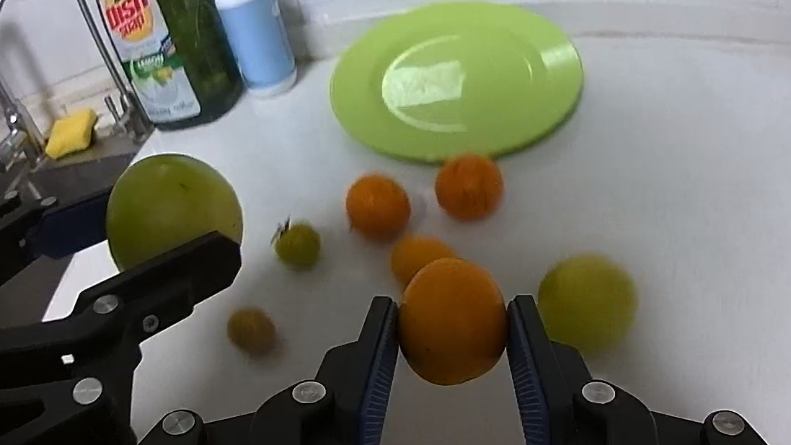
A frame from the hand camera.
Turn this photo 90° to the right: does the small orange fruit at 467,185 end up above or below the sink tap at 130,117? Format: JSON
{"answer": "below"}

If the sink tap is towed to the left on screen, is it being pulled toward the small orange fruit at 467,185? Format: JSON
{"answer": "no"}

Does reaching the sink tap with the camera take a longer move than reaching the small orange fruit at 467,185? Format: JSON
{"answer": "yes"}

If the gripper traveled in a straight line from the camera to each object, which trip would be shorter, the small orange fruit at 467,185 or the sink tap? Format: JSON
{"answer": "the small orange fruit"}

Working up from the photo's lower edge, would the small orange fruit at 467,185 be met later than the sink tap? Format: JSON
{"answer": "no"}

